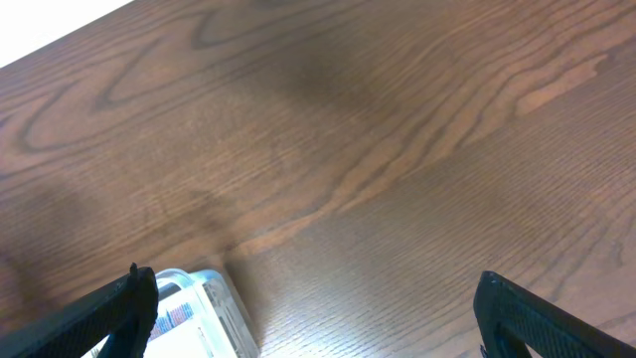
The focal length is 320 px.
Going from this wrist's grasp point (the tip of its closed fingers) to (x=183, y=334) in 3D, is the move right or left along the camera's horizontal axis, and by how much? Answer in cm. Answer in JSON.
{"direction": "left", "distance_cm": 11.4}

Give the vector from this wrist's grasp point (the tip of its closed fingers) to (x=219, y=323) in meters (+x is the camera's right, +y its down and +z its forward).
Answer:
(-0.081, 0.089, 0.178)

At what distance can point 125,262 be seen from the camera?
0.349 metres

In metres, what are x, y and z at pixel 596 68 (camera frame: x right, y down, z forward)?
(0.311, -0.121, 0.353)

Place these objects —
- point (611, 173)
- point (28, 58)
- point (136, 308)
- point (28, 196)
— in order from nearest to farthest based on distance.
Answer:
point (136, 308), point (611, 173), point (28, 196), point (28, 58)

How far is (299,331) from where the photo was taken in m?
0.331

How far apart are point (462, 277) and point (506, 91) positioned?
20.8 centimetres

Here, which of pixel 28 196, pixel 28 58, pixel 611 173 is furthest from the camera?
pixel 28 58

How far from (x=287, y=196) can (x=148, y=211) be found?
15.6 centimetres

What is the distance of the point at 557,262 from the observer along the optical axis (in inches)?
12.85

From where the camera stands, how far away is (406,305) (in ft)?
1.077

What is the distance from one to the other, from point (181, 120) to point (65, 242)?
186 mm

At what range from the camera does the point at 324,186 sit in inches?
13.77

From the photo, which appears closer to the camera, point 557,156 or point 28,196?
point 557,156

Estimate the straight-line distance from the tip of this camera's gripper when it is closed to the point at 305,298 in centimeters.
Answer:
25.7

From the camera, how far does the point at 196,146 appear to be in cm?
36.4

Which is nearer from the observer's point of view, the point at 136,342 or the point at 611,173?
the point at 136,342

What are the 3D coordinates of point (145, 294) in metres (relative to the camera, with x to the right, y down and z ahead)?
(-0.048, 0.033, 0.090)

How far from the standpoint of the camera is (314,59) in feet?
1.218

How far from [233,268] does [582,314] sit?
358 millimetres

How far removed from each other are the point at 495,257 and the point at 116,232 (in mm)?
407

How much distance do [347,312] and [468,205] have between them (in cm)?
16.9

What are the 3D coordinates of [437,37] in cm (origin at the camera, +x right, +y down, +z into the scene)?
(14.1, -16.1, 36.8)

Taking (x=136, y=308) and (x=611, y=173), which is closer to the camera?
(x=136, y=308)

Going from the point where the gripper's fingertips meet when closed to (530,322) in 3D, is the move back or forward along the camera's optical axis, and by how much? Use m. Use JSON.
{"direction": "back", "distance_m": 0.024}

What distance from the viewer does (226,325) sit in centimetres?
28.4

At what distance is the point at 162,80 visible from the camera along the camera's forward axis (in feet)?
1.239
